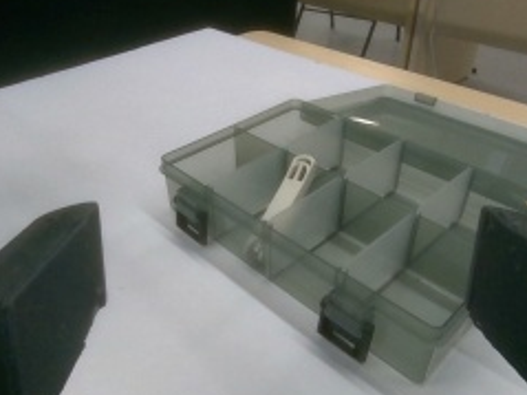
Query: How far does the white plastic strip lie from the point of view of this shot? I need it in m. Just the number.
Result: 0.291
